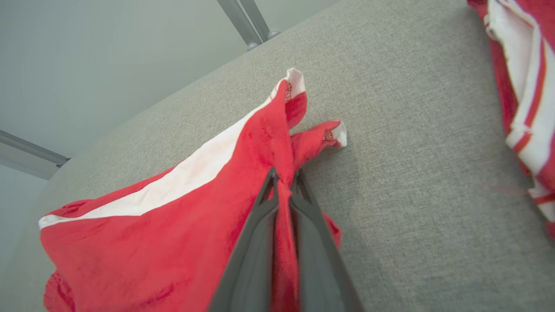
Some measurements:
Question: Where along the depth axis is the point at (x=490, y=15), counting from the camera in cm?
Answer: 13.1 cm

Question: depth from camera for the point at (x=104, y=24)
In cm, please.
Answer: 50.5 cm

Question: distance camera the point at (x=318, y=89)
In cm, please.
Answer: 20.1 cm

Question: In this image, which is closer: the point at (x=80, y=168) or the point at (x=504, y=118)?
Answer: the point at (x=504, y=118)

Question: From where this photo was taken, how far away is the point at (x=382, y=65) in cm?
Answer: 18.2 cm

Question: Quick one: depth of the point at (x=233, y=114) in cm?
Answer: 24.1 cm

